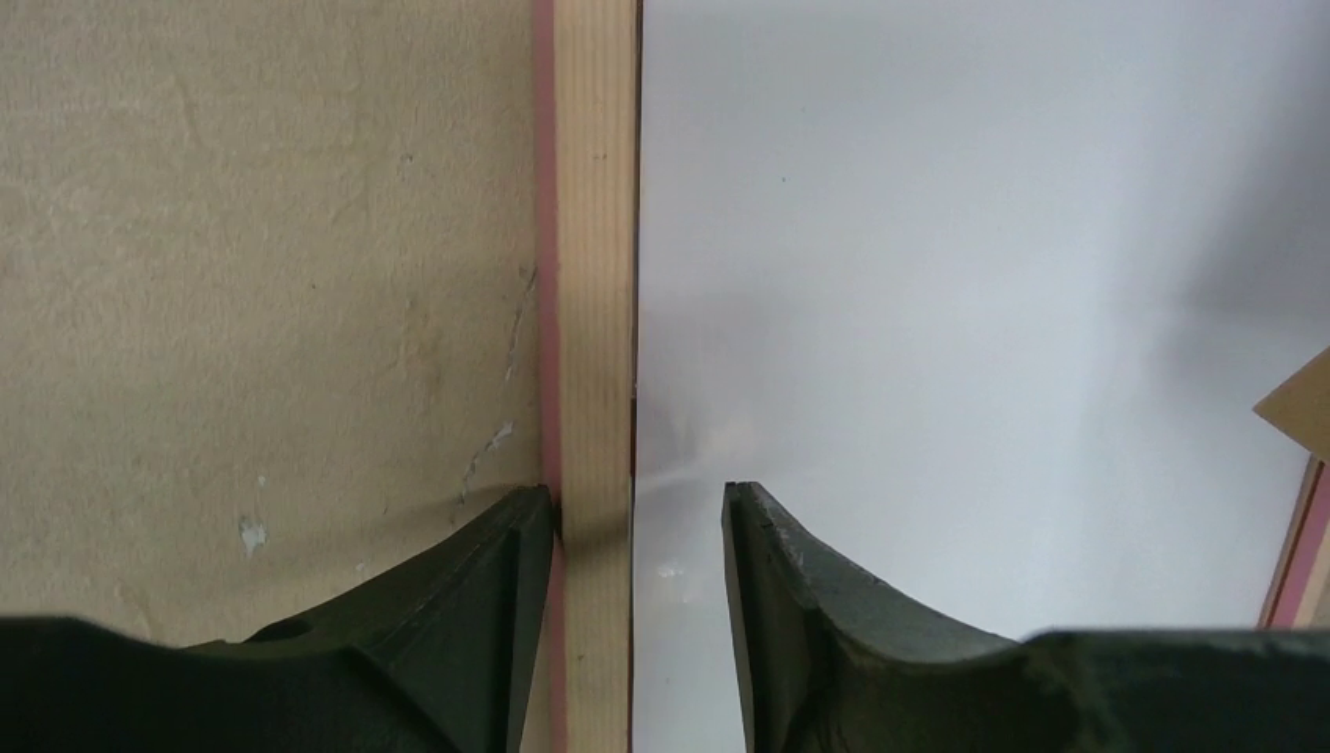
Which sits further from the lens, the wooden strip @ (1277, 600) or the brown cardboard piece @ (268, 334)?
The wooden strip, by depth.

